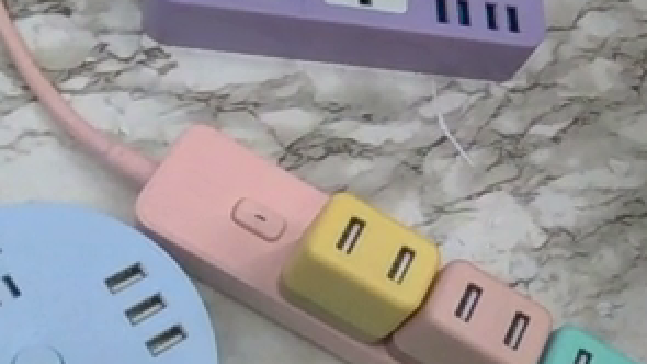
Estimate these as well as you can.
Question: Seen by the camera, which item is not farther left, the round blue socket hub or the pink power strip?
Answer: The pink power strip.

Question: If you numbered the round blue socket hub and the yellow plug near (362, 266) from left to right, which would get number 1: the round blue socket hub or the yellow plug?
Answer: The round blue socket hub.

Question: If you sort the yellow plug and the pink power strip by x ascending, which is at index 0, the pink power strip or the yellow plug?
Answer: The pink power strip.

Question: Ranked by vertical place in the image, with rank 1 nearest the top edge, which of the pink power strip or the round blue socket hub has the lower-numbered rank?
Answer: The pink power strip.

